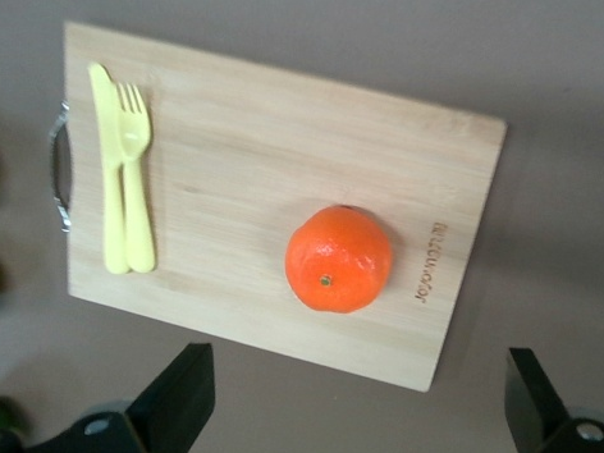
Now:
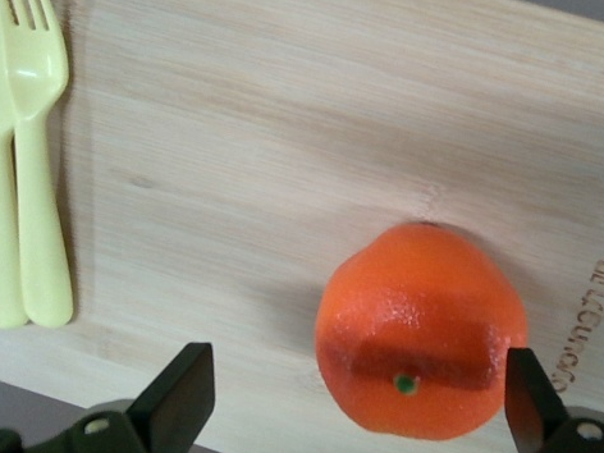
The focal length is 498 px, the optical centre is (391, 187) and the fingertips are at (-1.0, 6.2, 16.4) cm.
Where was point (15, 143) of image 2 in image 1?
[124, 172]
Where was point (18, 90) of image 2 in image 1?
[125, 144]
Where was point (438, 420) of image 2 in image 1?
[343, 300]
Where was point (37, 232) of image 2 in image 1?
[135, 219]
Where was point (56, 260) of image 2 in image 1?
[145, 235]
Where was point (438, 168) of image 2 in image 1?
[347, 177]
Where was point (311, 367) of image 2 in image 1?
[288, 288]
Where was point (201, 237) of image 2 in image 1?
[225, 218]
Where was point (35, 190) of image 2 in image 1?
[134, 196]
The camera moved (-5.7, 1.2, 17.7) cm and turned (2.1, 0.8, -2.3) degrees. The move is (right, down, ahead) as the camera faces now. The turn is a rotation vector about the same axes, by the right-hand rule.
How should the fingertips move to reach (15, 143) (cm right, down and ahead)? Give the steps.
Same point in image 1: (124, 172)
Lens distortion: small
With the camera's turn undone = (124, 172) rotated by (-2.1, -0.8, 2.3) degrees = (116, 179)
Shift in x = 116 - 15 = 101 px
Pixels from centre = 116 - 391 = -275 px
Depth = (focal length * move right - pixels from centre * move ahead) / shift = (498 * (-5.7) - (-275) * 17.7) / 101 = (-2838.6 - (-4867.5)) / 101 = 2028.9 / 101 = 20.1 cm
Right of the camera ~ -15.4 cm
Down from the camera ~ -1.8 cm
From the fingertips = (right, down, depth) - fingertips = (-15.4, -1.8, 20.1) - (-1.0, 6.2, 16.4) = (-14.4, -8.0, 3.7) cm
Would the fingertips close on that exact spot? no
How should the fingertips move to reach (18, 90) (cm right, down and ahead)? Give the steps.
Same point in image 1: (125, 144)
Lens distortion: small
With the camera's turn undone = (125, 144) rotated by (-2.1, -0.8, 2.3) degrees = (118, 151)
Shift in x = 118 - 18 = 100 px
Pixels from centre = 118 - 391 = -273 px
Depth = (focal length * move right - pixels from centre * move ahead) / shift = (498 * (-5.7) - (-273) * 17.7) / 100 = (-2838.6 - (-4832.1)) / 100 = 1993.5 / 100 = 19.9 cm
Right of the camera ~ -15.1 cm
Down from the camera ~ -3.9 cm
From the fingertips = (right, down, depth) - fingertips = (-15.1, -3.9, 19.9) - (-1.0, 6.2, 16.4) = (-14.1, -10.1, 3.5) cm
Would the fingertips close on that exact spot? no
